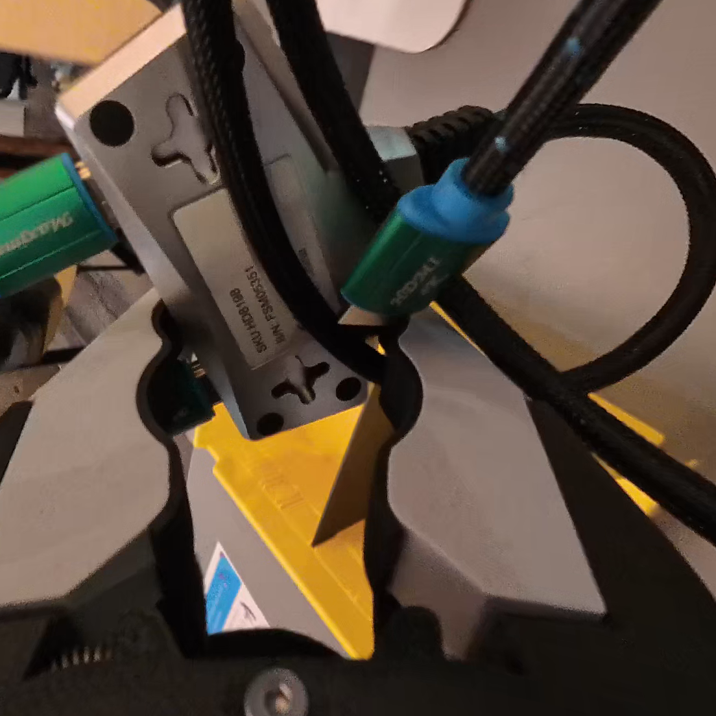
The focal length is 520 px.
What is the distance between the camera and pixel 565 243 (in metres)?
0.328

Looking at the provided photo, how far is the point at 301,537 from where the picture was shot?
16.24 inches

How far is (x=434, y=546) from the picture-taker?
70 mm

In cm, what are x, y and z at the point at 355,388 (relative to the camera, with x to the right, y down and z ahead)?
(-0.2, 0.8, 13.9)

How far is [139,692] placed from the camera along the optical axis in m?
0.048

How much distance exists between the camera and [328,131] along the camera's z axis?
0.299 feet

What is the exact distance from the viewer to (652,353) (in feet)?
0.470

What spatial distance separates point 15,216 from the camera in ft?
0.285

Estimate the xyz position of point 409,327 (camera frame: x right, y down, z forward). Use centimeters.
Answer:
(1.0, -0.7, 11.4)

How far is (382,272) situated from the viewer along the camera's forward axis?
0.302ft

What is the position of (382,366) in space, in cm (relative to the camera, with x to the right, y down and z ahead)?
(0.4, 0.2, 11.9)

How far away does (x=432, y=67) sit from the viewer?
14.45 inches
